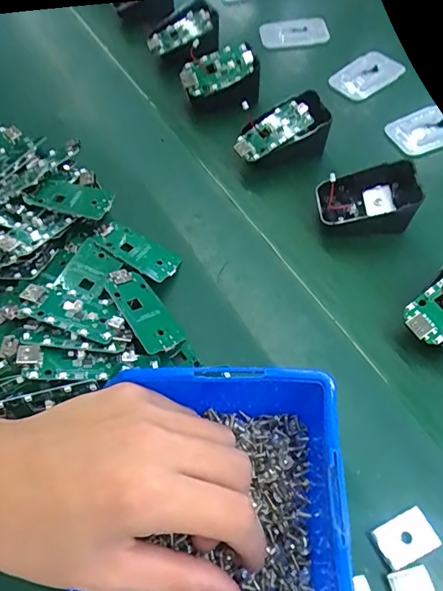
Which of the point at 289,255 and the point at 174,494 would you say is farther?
the point at 289,255

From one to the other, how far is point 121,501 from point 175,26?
42.5cm

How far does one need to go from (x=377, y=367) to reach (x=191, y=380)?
5.13 inches

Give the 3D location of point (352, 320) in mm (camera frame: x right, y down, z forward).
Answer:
(88, 17, 306)

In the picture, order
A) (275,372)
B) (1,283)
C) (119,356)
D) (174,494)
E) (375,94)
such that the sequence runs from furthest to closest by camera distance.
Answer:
(375,94) → (1,283) → (119,356) → (275,372) → (174,494)

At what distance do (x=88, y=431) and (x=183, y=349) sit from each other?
0.102m

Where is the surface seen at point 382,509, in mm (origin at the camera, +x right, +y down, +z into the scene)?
(85, 113, 239)

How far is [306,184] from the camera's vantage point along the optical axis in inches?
14.53

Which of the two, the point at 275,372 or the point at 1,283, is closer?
the point at 275,372

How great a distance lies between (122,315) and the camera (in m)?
0.281

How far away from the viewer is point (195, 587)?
0.641 ft

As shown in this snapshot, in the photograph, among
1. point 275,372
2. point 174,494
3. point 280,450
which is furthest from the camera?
point 280,450

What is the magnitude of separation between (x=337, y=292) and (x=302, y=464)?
0.416ft

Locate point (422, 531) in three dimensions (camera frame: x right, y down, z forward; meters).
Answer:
(0.100, 0.118, 0.226)

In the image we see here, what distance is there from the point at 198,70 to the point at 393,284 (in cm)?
24.6

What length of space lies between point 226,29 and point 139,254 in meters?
0.281

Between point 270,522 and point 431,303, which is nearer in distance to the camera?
point 270,522

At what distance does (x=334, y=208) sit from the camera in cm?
33.4

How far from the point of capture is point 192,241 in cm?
33.6

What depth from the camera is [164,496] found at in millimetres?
174

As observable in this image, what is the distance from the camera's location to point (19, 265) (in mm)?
308

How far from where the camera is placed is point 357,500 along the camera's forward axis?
24.2 centimetres

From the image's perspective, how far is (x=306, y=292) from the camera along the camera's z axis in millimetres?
309
